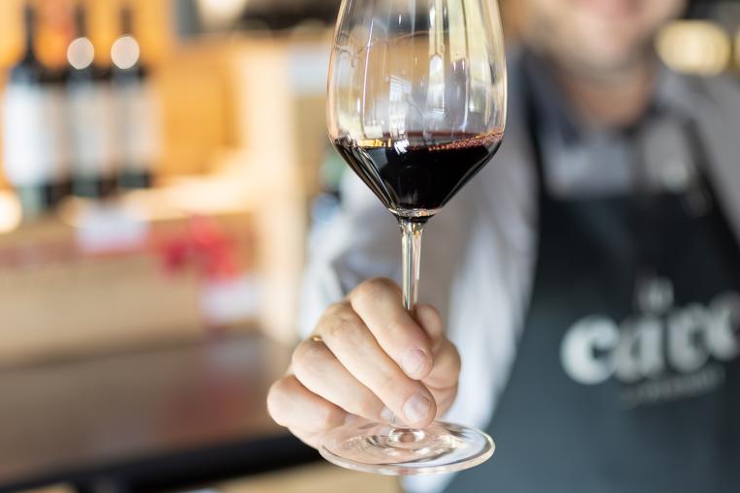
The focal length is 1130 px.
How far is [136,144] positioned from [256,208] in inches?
10.8

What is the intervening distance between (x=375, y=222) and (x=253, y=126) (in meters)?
1.25

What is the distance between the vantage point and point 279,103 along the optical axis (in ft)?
7.46

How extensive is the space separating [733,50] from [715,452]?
19.4ft

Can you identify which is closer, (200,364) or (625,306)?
(625,306)

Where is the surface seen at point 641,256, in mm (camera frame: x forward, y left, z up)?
(1499, -367, -14)

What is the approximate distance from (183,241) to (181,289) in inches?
3.7

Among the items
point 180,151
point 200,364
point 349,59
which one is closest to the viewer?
point 349,59

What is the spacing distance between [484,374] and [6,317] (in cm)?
104

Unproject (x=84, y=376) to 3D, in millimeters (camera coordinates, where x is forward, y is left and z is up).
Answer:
(2026, 495, -225)

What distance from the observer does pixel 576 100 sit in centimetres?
165

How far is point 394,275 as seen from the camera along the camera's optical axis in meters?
1.07

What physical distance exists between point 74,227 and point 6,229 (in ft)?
0.38

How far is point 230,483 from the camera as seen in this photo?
1.79 meters

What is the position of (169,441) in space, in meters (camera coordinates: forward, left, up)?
(1.65, 0.28, -0.28)

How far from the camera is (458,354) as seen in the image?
75 centimetres

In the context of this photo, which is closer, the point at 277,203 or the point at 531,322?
the point at 531,322

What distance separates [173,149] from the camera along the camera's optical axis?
2.52 metres

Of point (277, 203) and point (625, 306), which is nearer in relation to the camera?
point (625, 306)

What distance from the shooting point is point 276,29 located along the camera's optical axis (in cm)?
607

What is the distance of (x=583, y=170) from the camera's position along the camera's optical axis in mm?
1578

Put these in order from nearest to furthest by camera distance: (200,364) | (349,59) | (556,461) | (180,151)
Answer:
(349,59) < (556,461) < (200,364) < (180,151)

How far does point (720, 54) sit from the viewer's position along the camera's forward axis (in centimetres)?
708
